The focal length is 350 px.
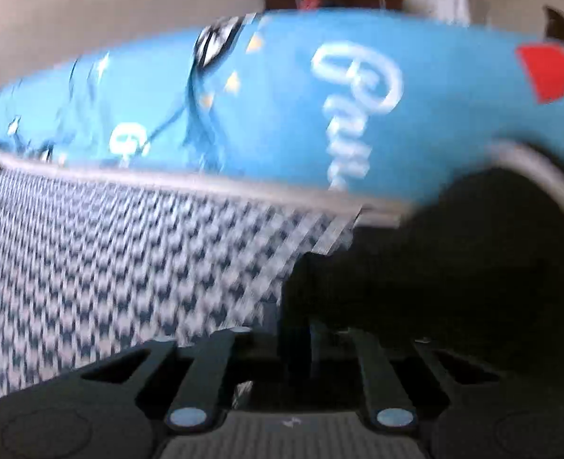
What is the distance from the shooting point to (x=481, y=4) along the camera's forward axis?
4.882 feet

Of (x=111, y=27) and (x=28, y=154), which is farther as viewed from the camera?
(x=111, y=27)

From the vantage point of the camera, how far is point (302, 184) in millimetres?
322

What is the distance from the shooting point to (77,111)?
1.443ft

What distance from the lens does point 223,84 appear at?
1.079ft

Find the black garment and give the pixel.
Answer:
(453,271)

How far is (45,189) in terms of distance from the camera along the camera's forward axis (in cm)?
41.9

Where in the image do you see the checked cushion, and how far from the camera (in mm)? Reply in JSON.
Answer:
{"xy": [99, 262], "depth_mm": 274}

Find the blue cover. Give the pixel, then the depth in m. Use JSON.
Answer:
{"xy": [382, 101], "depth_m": 0.272}

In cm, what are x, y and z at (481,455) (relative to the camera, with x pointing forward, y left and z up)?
(4.1, -3.2, -3.6)

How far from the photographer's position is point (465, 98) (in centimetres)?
24.2

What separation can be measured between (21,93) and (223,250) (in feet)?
1.99

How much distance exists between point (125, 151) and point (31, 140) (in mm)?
299

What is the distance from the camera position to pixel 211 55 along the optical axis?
0.33 metres

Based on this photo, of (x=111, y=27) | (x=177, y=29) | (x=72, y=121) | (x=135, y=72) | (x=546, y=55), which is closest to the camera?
(x=546, y=55)

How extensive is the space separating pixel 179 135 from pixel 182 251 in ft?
0.52

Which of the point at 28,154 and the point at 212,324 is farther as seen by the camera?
the point at 28,154

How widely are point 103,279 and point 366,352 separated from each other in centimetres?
24.0

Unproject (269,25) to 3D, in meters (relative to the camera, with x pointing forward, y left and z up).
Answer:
(0.305, 0.014, 0.200)

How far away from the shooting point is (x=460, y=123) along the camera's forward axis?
249mm
